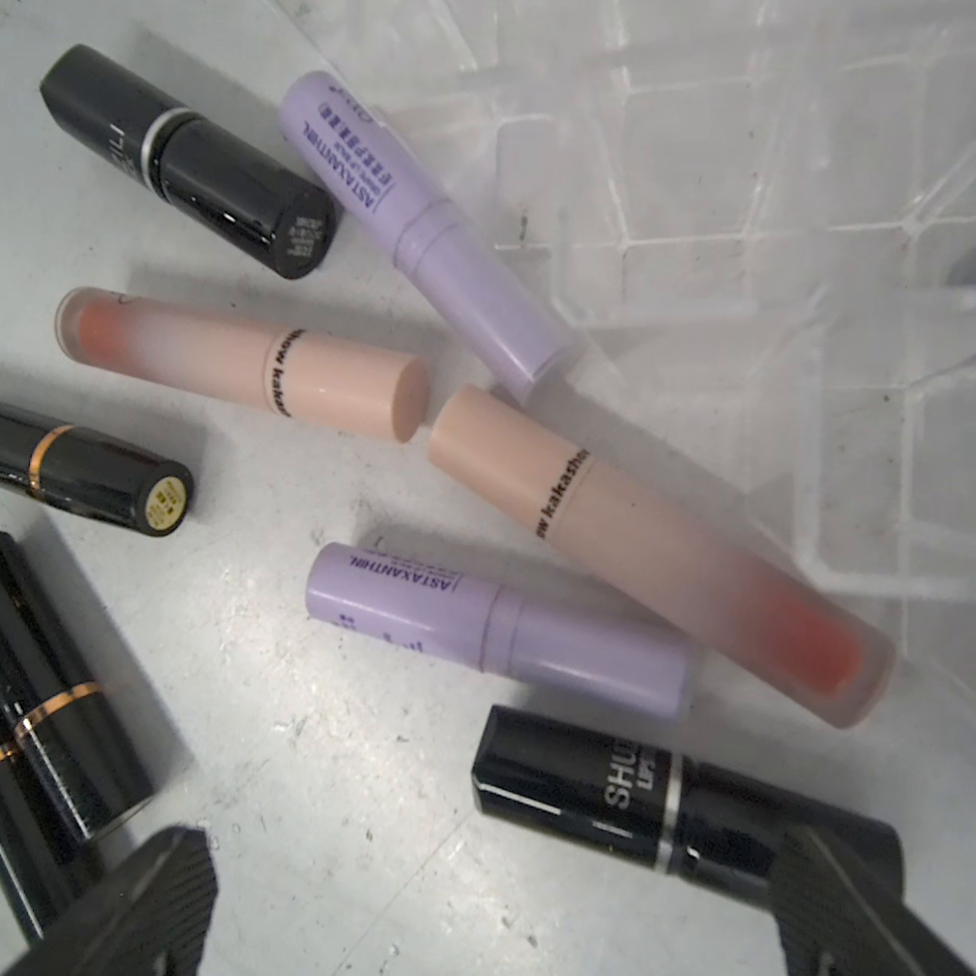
Input: Looking through the wrist camera, do I go up or down to face the pink tubes at (277, 372) head-on?
Output: up
Input: Do we move right or left to line up with the black tube at (638, 795)?
Output: right
Input: Tell me whether the pink tubes at (277, 372) is left or right of the end effector.
Output: left
Input: how far in front of the tool tip is the pink tubes at (277, 372), along the approach
[centimeters]
Output: 7.7
